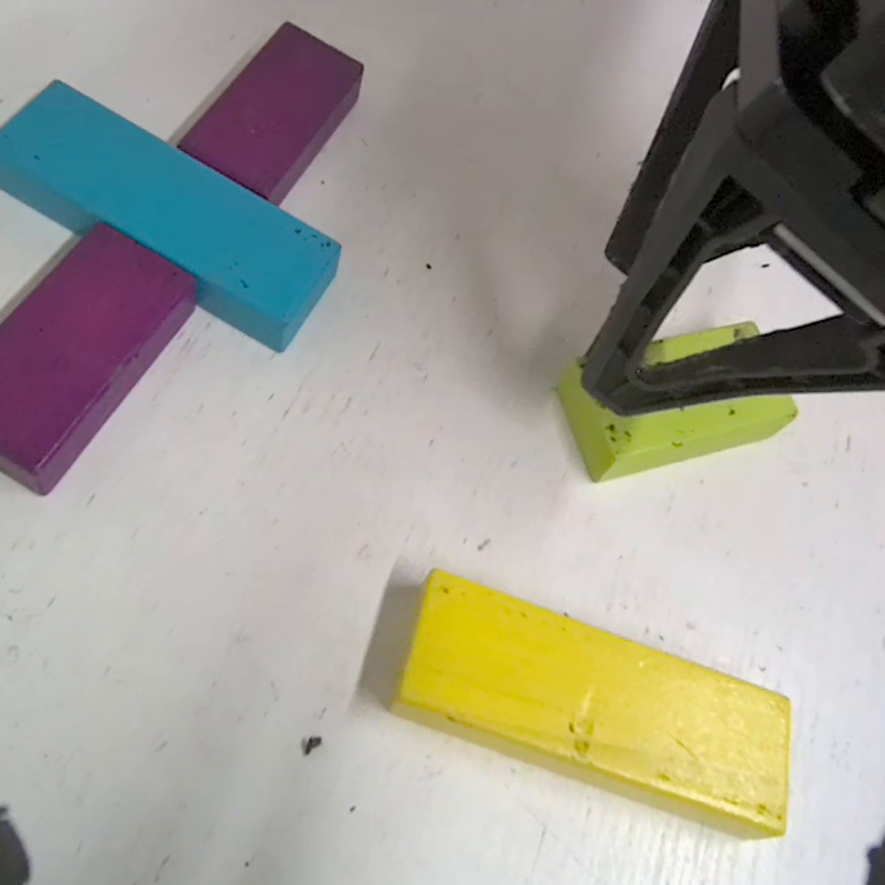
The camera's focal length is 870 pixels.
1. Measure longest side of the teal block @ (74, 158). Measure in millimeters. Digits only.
92
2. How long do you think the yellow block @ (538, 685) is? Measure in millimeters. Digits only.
89
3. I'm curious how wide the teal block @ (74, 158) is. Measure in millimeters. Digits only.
27
